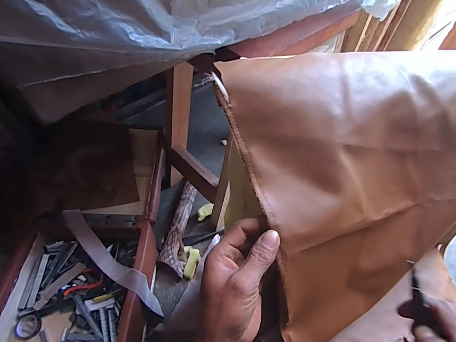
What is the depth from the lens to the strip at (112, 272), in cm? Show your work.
Edge pixels: (62, 212), (162, 312)
True size parallel to the image plane ≈ 32.8 cm
Apparent size = √((162 - 62)² + (312 - 212)²) = 141 px
Focal length ≈ 280 px
Depth = focal length · true size / apparent size = 280 · 32.8 / 141 = 65.1 cm
